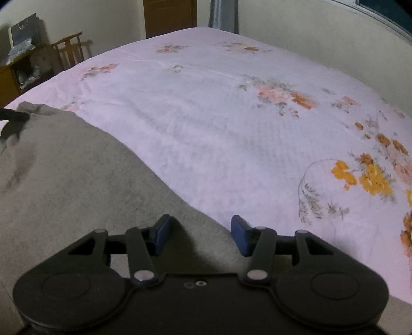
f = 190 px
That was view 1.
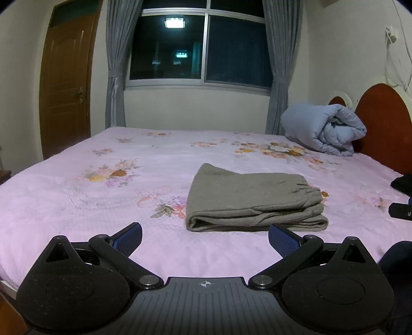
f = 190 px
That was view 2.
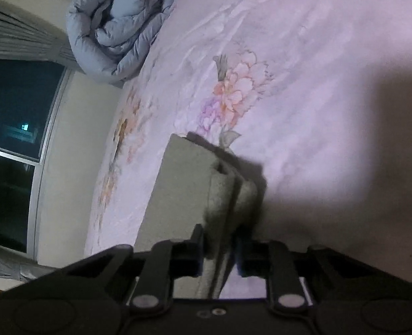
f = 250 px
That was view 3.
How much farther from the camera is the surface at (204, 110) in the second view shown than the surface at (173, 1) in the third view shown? 1117 millimeters
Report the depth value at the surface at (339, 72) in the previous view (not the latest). 1214 millimeters
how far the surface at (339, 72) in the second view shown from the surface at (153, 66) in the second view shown 1814 millimeters
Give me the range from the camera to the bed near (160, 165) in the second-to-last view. 650 millimeters
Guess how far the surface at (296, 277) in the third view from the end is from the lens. 52 millimeters
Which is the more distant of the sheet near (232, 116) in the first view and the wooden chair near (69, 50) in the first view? the wooden chair
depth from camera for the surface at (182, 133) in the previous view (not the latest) 1250 millimeters
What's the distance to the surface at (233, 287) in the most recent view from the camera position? 128 millimeters
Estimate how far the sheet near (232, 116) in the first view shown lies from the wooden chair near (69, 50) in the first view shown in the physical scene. 1970 millimeters
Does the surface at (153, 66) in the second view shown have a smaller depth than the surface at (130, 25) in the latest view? nope
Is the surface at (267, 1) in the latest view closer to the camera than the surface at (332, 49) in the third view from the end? yep
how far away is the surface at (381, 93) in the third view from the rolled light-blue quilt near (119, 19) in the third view 839 millimeters
